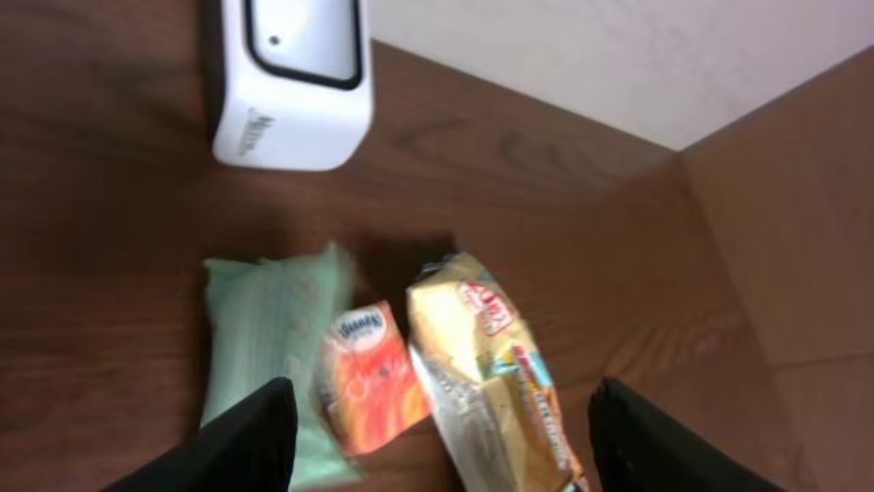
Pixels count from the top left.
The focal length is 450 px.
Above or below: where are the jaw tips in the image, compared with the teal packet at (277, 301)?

below

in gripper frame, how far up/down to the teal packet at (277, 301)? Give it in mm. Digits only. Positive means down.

47

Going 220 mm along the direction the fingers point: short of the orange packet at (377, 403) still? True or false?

false

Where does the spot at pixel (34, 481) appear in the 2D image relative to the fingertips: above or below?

below

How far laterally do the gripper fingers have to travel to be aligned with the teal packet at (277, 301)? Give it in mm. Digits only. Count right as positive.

-78

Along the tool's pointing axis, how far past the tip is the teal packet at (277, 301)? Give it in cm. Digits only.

11.2

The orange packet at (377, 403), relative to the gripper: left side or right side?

left

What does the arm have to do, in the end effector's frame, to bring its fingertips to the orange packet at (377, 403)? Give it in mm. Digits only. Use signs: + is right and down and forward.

(-33, 111, 108)

